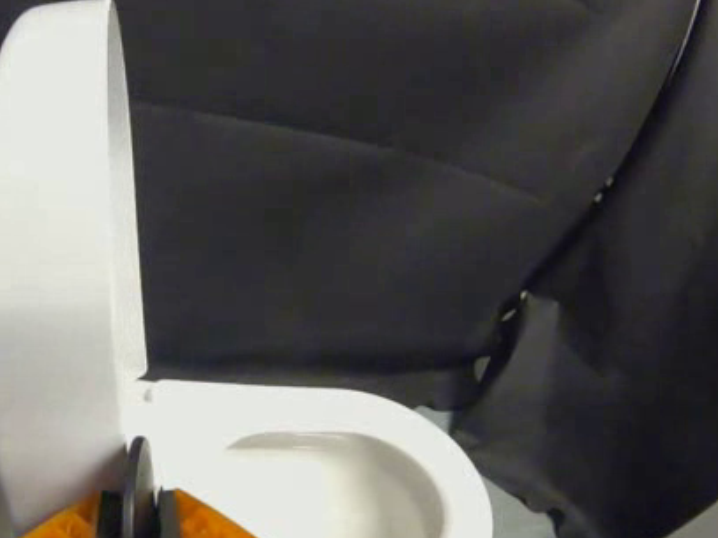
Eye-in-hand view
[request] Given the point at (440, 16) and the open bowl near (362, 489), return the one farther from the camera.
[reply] The point at (440, 16), it's more distant.
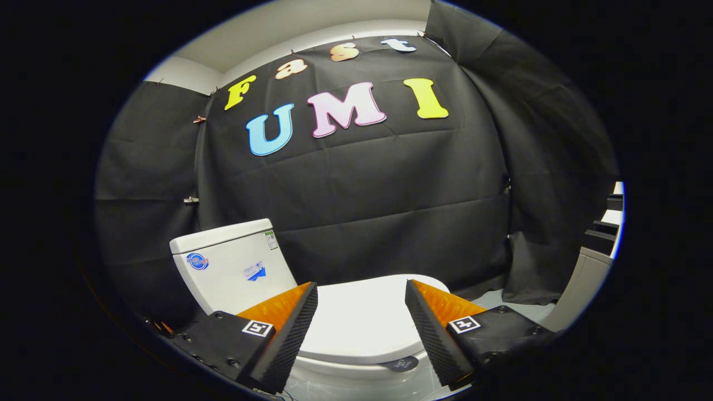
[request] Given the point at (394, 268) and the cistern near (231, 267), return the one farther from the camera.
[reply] The point at (394, 268), it's more distant.
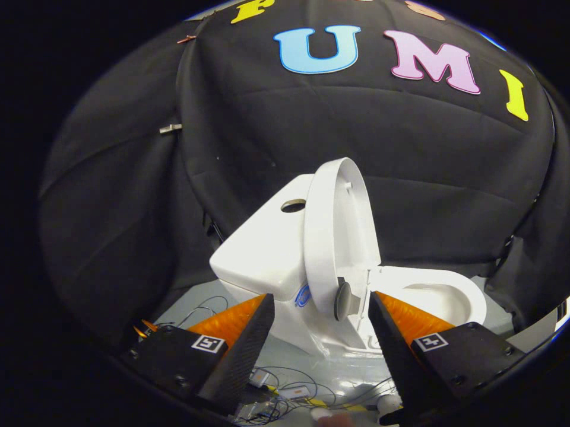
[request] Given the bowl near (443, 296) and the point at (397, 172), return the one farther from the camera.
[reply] The point at (397, 172), it's more distant.
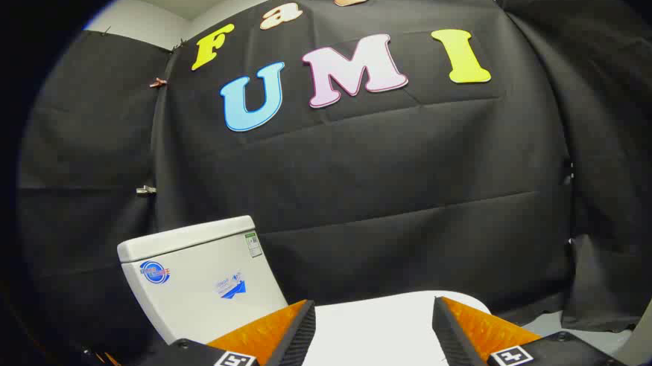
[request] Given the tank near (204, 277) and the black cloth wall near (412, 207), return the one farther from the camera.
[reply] The black cloth wall, it's more distant.
